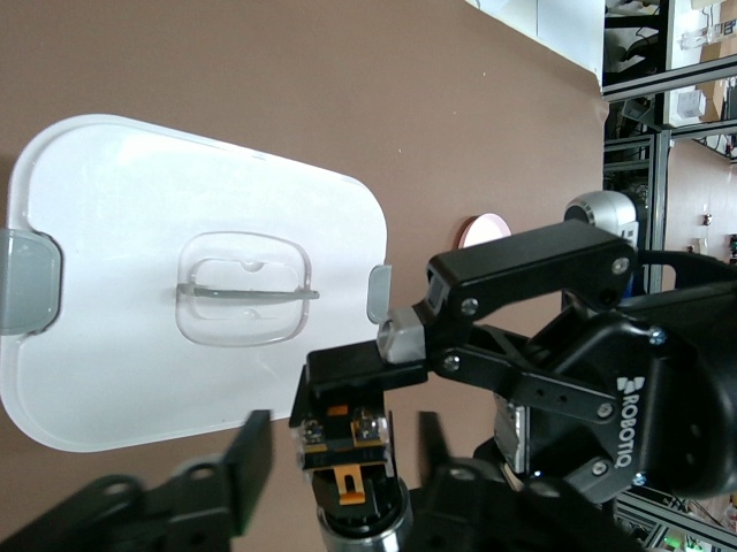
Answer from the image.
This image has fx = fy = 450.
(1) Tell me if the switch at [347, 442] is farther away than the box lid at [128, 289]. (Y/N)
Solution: N.
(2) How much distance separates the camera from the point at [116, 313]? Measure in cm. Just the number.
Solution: 31.1
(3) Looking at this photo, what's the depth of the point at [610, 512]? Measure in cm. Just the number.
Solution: 19.8
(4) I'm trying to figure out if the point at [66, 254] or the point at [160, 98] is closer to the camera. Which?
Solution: point at [66, 254]
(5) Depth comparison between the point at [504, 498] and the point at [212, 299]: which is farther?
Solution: point at [212, 299]
